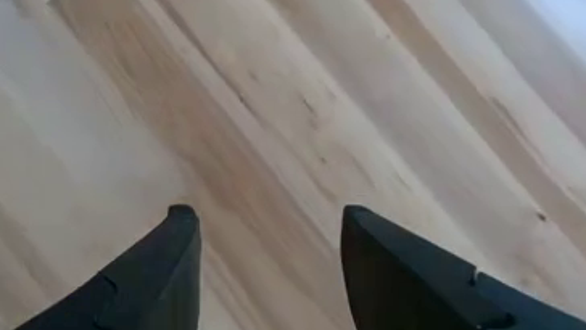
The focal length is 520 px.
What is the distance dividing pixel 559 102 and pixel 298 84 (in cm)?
15.2

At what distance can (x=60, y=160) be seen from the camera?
24.0cm

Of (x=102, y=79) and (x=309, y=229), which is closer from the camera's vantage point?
(x=102, y=79)

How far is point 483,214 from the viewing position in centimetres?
29.4

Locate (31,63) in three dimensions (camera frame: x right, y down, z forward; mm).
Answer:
(-128, -50, 240)

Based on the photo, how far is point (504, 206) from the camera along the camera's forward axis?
0.976ft

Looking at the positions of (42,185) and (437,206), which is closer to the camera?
(42,185)

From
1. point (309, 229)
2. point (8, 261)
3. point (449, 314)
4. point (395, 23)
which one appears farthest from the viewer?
point (395, 23)

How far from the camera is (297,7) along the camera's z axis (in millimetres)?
277

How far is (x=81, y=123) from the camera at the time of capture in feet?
0.80

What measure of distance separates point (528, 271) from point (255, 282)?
0.15 m

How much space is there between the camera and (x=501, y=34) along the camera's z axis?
0.31 metres

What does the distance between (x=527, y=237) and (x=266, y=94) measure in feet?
0.53

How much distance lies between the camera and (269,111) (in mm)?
268

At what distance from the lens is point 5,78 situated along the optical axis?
236mm

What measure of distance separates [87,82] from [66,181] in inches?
1.94

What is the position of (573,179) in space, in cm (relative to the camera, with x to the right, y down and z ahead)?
(15.4, 0.7, 30.9)

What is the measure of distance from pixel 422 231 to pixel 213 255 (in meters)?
0.11

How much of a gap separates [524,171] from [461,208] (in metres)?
0.04

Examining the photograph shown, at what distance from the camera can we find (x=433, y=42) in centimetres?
29.5

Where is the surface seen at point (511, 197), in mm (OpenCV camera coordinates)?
(117, 17, 299)

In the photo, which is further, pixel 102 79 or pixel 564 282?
pixel 564 282

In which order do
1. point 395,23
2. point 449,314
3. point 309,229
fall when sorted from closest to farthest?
point 449,314, point 309,229, point 395,23
